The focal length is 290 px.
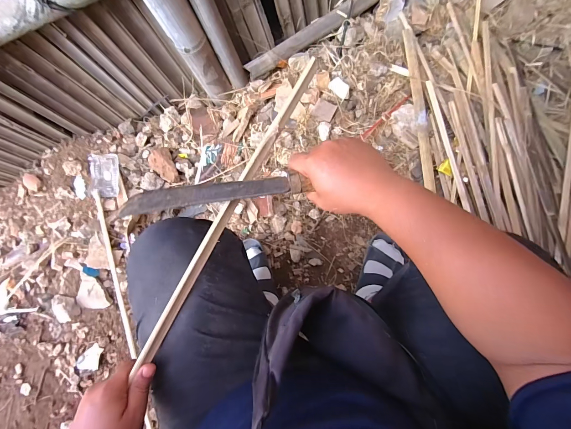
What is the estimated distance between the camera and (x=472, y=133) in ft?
2.307

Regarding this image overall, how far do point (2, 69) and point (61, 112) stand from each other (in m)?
0.155

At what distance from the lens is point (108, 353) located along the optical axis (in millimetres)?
802

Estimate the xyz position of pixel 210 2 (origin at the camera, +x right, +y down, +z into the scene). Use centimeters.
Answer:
(-16.0, -44.9, 61.3)

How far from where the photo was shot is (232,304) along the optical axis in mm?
413

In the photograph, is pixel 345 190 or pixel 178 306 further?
pixel 178 306

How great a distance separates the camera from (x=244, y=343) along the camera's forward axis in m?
0.406

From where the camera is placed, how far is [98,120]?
82.2 centimetres

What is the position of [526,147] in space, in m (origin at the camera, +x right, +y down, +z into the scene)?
(0.548, -0.153, 0.658)

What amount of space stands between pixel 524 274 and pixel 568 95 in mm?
730

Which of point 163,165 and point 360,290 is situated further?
point 163,165

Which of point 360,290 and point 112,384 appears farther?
point 360,290

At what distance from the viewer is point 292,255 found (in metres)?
0.776

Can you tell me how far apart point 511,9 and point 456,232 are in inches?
36.04

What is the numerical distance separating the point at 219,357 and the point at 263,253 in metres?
0.383

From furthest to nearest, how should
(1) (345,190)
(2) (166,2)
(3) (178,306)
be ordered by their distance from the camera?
(2) (166,2) → (3) (178,306) → (1) (345,190)

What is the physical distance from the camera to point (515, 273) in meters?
0.254

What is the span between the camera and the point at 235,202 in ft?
1.270

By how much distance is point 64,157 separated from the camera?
32.42 inches

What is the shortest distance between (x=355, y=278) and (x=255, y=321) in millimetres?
406

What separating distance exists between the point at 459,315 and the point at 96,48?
856 millimetres

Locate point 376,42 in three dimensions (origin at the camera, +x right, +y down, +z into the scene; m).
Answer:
(0.260, -0.491, 0.826)

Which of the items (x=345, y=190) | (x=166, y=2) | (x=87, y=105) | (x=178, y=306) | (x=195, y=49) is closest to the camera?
(x=345, y=190)
